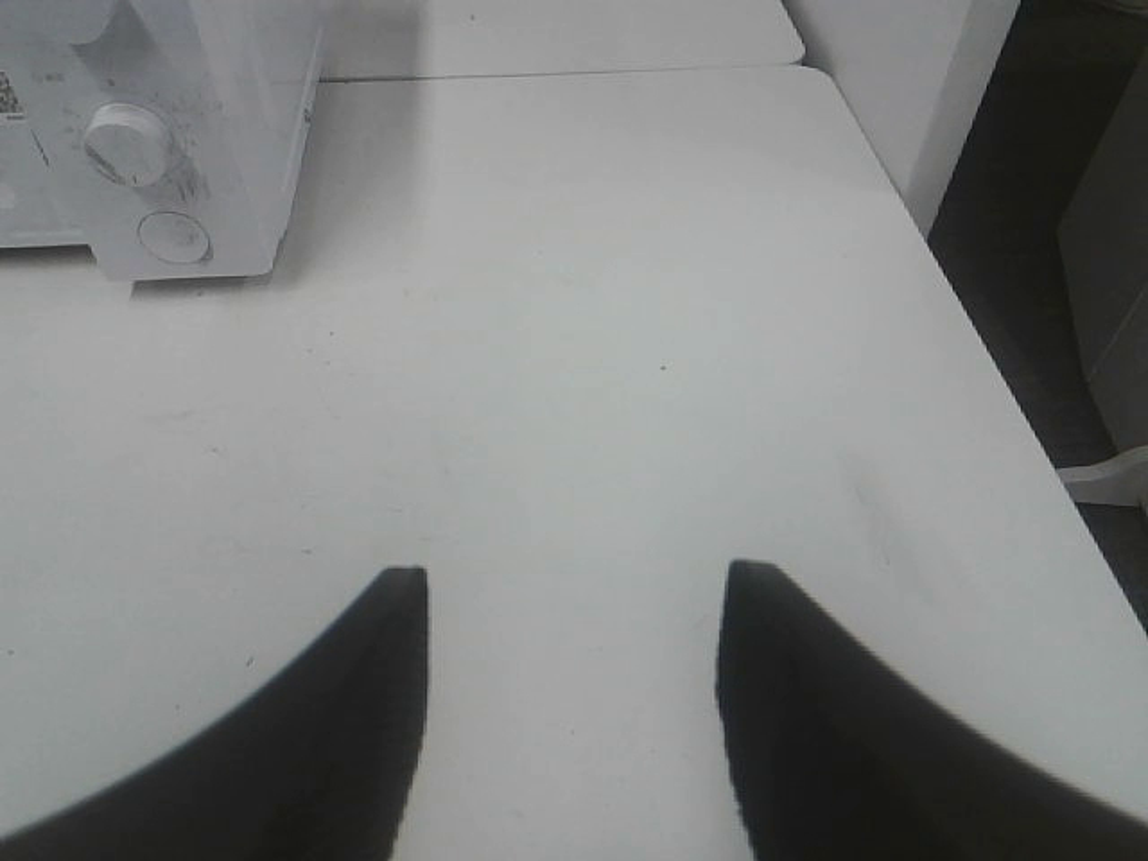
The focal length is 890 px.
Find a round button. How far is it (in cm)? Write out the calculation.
Pixel: (173, 237)
Edges: (139, 237), (208, 237)
Apparent span = 208 - 139 = 69 px
Real span ≈ 3.6 cm
Depth = focal length × real span / apparent span = 890 × 3.6 / 69 = 46.4 cm
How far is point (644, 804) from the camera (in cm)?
33.8
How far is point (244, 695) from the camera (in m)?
0.364
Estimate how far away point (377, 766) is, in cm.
9.3
